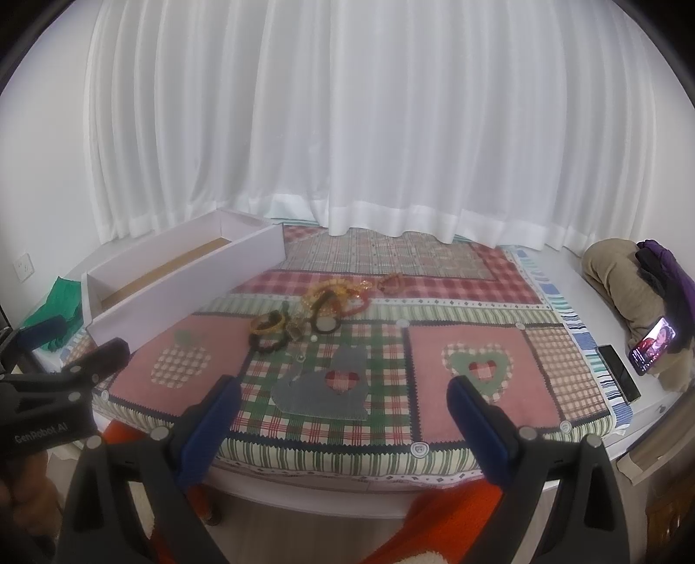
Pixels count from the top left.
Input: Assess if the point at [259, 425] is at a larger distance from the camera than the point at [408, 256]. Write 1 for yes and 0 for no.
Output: 0
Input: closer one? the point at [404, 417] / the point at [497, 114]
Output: the point at [404, 417]
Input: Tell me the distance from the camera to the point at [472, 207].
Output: about 70.5 centimeters
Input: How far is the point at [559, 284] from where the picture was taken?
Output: about 57.8 centimeters
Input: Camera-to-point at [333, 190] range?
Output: about 69.7 centimeters
